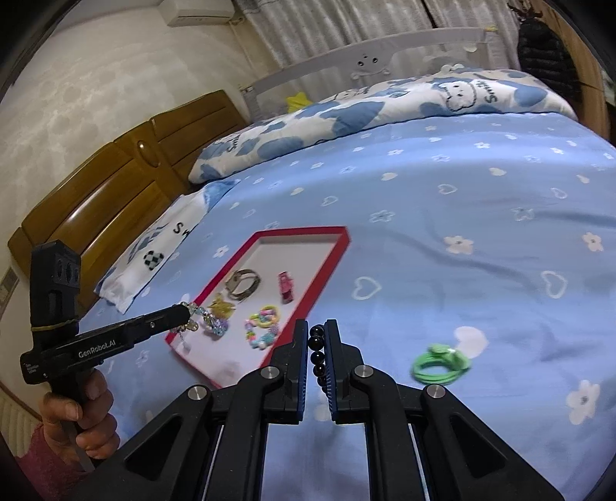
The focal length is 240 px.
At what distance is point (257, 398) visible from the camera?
0.06 meters

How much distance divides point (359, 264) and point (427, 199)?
182 mm

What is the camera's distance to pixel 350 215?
0.43 metres

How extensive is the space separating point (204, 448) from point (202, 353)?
1.002 ft

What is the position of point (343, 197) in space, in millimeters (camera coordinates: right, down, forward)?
(66, -143, 488)

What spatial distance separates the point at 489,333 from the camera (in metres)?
0.18

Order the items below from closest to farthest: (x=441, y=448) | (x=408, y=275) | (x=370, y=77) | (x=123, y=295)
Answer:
(x=441, y=448), (x=408, y=275), (x=123, y=295), (x=370, y=77)

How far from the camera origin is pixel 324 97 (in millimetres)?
1335

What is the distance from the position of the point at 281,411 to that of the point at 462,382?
0.18 meters

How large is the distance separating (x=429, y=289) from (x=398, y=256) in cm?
7.4

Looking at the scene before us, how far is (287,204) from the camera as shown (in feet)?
1.88

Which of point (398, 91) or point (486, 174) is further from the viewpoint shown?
point (398, 91)

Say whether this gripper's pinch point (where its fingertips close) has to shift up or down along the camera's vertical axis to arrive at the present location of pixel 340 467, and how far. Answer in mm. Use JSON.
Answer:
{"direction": "down", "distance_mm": 133}

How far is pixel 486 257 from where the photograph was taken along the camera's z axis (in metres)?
0.24

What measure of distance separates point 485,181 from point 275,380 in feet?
1.56

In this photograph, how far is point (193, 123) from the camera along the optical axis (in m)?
1.17

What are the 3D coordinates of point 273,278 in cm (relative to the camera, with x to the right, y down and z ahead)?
(-6.4, 2.3, 38.3)

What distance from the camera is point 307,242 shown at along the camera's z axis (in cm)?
42.0

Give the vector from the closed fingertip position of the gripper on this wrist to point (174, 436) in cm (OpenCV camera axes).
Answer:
(-4.1, 1.3, -8.3)

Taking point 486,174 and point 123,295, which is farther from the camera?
point 123,295

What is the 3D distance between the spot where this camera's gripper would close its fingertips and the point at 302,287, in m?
0.21

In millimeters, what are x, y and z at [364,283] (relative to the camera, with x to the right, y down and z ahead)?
(67, 25, 299)

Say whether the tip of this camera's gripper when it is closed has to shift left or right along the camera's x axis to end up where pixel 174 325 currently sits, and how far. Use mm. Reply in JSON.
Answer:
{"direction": "left", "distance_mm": 126}

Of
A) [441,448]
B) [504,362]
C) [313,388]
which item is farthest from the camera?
[313,388]

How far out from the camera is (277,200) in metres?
0.62

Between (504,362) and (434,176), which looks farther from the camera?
(434,176)

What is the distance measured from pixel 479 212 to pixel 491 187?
9.1 centimetres
